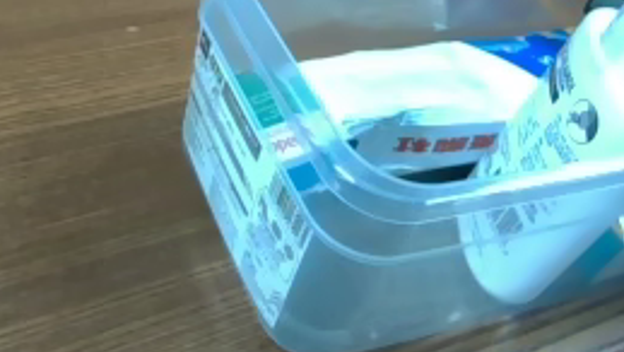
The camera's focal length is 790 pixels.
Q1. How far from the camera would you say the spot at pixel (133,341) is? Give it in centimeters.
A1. 24.9 cm.

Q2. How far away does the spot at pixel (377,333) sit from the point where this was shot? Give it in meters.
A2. 0.264 m.

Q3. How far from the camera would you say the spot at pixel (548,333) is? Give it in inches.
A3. 11.9 in.

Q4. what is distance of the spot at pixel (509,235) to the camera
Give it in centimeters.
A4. 23.4 cm.

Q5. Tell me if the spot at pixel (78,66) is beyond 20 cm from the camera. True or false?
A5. True.

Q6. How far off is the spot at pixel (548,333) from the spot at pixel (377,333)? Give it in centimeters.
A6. 7.4 cm.

